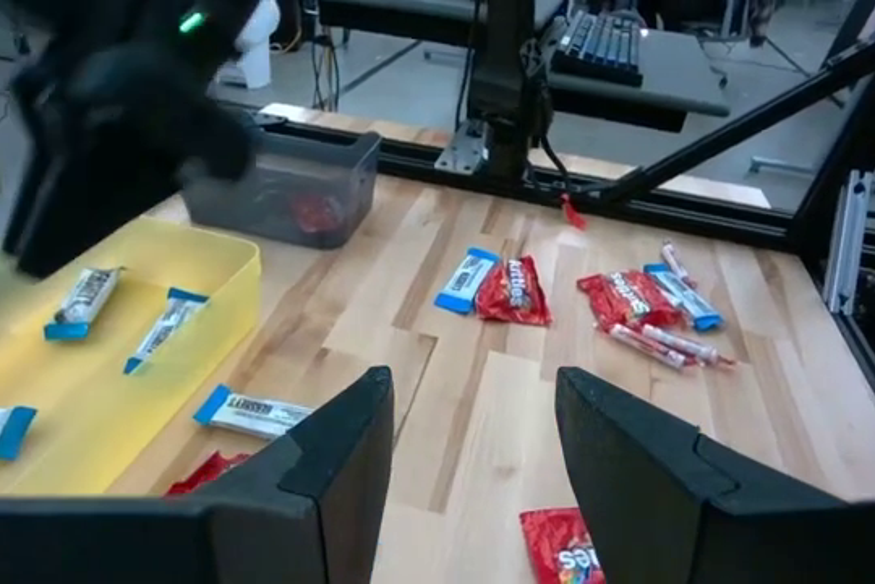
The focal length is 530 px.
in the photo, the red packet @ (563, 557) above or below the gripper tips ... Below
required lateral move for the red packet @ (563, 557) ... Right
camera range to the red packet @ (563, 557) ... 29 cm
